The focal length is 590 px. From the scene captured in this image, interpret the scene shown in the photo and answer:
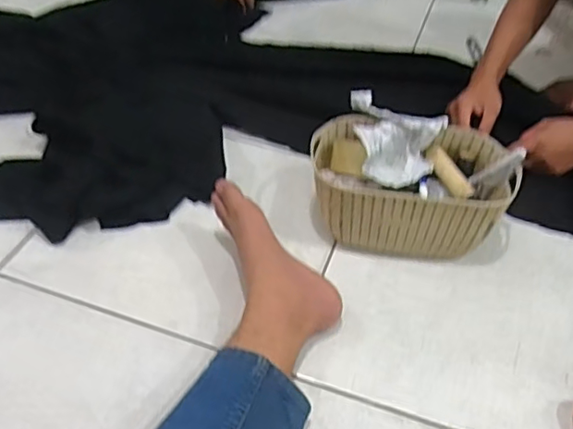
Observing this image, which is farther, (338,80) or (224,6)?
(224,6)

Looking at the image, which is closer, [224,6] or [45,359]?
[45,359]

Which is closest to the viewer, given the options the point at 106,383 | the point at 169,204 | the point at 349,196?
the point at 106,383

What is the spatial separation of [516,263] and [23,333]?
0.644 metres

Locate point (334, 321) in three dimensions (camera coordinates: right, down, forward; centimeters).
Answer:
(5.7, 12.7, 70.0)

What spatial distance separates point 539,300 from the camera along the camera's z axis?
768 millimetres

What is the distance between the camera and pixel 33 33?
1100 millimetres

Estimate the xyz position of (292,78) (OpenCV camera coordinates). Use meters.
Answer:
(0.011, -0.254, 1.092)

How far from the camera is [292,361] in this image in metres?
0.643

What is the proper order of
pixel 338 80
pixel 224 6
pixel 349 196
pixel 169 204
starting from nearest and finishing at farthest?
pixel 349 196
pixel 169 204
pixel 338 80
pixel 224 6

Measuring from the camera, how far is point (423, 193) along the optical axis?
2.589ft

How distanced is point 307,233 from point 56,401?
15.09 inches

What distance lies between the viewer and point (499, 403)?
2.155 feet

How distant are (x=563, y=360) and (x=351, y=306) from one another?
258mm

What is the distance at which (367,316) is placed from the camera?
730mm

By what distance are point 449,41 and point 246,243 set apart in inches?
31.49

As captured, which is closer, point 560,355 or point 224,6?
point 560,355

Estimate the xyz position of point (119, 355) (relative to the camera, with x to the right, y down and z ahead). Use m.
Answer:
(-0.192, 0.162, 0.674)

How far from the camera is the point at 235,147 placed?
92.1 cm

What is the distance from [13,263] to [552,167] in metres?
0.796

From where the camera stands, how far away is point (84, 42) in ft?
3.614

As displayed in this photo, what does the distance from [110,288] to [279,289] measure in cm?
22.7

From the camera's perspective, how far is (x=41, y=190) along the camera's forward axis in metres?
0.825
